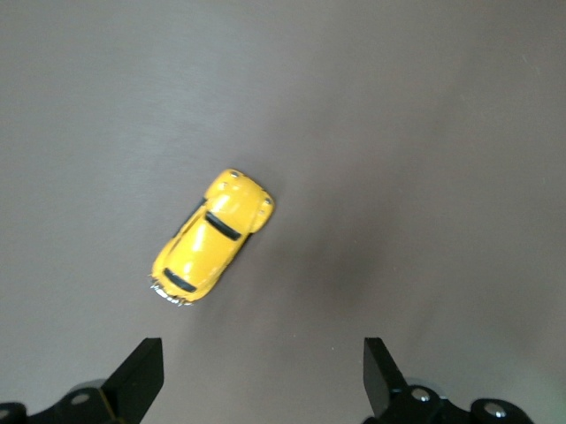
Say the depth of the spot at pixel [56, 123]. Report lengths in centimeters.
24.1 cm
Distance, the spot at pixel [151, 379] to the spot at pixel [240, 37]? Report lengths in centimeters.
22.8 cm
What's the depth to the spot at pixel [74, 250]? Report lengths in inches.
10.0 in
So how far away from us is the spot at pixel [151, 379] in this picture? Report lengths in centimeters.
13.9 cm
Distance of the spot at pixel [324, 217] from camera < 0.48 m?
yes
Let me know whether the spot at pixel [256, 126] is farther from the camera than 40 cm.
no
